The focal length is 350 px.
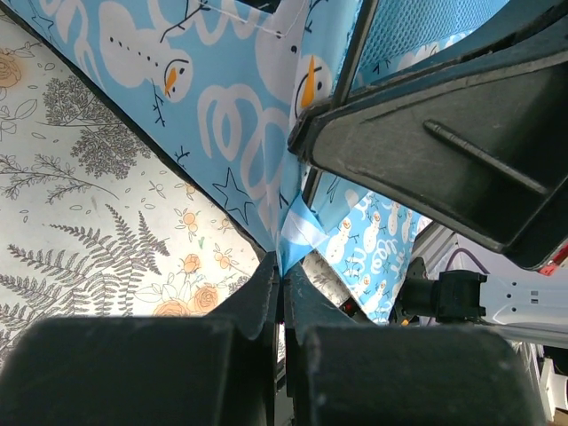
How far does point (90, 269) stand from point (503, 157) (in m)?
0.288

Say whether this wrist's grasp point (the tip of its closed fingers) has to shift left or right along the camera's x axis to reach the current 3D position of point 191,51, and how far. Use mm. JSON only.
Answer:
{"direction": "left", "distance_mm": 36}

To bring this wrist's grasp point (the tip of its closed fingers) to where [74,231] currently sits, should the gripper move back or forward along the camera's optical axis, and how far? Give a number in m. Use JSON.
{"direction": "forward", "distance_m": 0.121}

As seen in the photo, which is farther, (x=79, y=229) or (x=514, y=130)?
(x=79, y=229)

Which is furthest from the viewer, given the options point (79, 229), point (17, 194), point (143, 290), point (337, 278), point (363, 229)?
point (337, 278)

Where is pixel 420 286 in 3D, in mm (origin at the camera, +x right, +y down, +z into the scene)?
(228, 118, 582)

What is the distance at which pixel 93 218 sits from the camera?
11.05 inches

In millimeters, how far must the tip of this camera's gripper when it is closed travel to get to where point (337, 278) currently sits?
363

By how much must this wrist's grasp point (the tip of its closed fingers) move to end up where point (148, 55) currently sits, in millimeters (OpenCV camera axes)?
(-59, -91, 4)

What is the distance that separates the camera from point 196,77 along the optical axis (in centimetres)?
14.1

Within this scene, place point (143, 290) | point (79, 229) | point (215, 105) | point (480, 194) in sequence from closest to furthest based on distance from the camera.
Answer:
point (480, 194)
point (215, 105)
point (79, 229)
point (143, 290)

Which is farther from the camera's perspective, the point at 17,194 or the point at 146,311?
the point at 146,311

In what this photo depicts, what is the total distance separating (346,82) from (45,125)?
0.868 ft

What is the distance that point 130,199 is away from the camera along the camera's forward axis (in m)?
0.303

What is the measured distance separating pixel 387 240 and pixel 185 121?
409 millimetres

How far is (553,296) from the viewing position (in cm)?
43.4

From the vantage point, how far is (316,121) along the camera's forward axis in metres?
0.090

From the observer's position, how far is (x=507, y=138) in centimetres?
10.6

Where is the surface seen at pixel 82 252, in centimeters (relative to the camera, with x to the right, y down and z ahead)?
(-16.1, 2.9, 27.3)

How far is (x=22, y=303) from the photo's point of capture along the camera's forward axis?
0.244 metres

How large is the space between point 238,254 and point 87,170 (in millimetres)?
168

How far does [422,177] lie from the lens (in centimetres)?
10.5

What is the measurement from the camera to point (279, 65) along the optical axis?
115 millimetres

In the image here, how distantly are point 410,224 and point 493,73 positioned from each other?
515 mm

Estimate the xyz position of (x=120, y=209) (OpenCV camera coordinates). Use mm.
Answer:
(-142, -5, 296)

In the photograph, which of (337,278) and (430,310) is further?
(430,310)

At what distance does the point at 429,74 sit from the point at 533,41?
0.028 metres
